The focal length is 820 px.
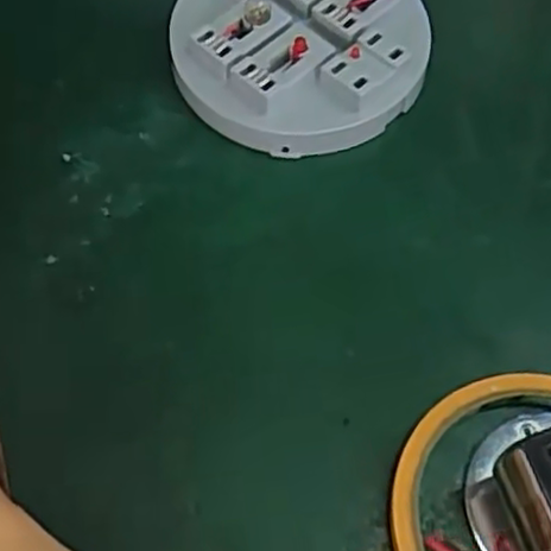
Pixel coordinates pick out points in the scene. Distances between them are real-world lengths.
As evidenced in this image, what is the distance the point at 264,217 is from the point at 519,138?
103 millimetres

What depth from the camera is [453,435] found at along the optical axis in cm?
26.1

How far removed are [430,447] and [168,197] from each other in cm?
12.7

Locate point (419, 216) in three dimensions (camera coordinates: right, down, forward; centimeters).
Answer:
(5.2, -2.2, 29.6)

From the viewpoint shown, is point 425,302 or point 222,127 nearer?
point 425,302

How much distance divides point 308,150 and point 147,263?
0.07 metres

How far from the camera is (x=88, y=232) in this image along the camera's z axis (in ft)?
0.98

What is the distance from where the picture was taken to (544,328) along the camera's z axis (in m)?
0.28

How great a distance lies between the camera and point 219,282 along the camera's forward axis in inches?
11.30

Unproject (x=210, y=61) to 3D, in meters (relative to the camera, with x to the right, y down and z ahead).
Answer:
(-0.025, -0.083, 0.309)

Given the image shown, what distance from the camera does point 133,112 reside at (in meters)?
0.33

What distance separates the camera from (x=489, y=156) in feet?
1.01

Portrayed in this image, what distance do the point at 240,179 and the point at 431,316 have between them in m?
0.09

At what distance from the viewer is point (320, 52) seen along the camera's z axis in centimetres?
30.8

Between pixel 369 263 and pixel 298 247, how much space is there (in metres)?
0.03

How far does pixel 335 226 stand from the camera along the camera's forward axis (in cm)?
29.5

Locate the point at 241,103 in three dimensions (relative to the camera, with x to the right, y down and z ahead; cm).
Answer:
(-1.3, -6.6, 30.6)

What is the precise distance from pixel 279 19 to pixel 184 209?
3.41 inches

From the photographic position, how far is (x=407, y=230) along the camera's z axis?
29.1 centimetres
